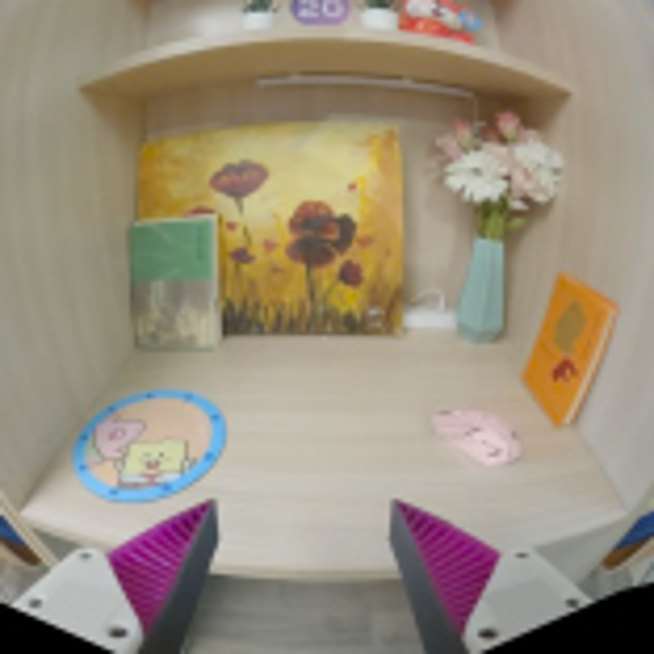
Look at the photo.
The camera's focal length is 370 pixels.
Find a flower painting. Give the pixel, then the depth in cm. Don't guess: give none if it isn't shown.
(270, 228), 63.5cm
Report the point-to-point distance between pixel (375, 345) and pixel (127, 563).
About 58.9cm
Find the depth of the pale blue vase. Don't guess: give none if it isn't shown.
About 60.7cm
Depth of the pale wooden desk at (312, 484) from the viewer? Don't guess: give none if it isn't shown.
About 36.9cm
